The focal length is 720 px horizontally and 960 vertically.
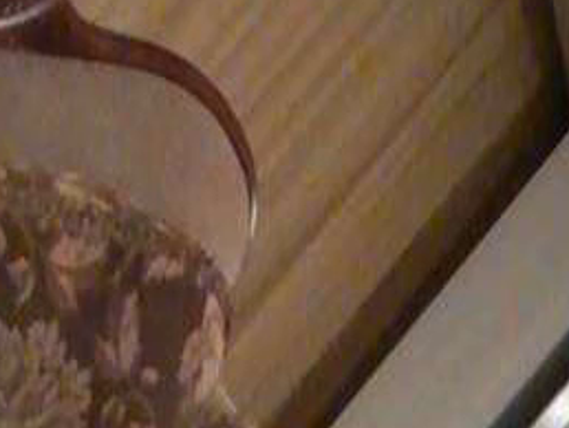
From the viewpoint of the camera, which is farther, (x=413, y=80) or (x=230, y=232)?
(x=413, y=80)

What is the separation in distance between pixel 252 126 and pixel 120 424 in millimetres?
1238

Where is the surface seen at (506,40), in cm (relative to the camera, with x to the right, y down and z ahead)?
(88.7, -51.1, 301.8)

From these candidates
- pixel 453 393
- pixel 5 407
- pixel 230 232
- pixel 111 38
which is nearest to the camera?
pixel 5 407

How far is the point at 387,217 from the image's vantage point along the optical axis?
117.98 inches

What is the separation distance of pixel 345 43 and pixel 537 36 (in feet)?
3.222

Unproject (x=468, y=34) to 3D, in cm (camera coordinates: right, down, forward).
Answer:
(70.8, -51.1, 290.0)

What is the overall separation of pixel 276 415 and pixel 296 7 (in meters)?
1.340

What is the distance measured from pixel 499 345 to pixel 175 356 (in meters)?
1.382

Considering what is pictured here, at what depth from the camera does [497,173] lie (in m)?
3.246

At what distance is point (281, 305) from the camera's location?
290.0 centimetres

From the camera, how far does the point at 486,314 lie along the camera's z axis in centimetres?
257.5

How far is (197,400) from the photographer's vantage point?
1.576 meters

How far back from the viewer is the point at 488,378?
8.029ft

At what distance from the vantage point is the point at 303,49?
251.9 centimetres

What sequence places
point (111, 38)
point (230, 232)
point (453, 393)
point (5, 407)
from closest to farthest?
1. point (5, 407)
2. point (111, 38)
3. point (230, 232)
4. point (453, 393)

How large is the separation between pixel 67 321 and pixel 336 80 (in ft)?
5.049

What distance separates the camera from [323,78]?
8.539 feet

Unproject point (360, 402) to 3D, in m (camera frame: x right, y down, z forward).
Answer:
(0.284, 0.533, 2.667)

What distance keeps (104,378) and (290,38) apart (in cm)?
133.5

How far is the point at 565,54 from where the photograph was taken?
122.06 inches

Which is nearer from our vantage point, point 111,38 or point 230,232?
point 111,38
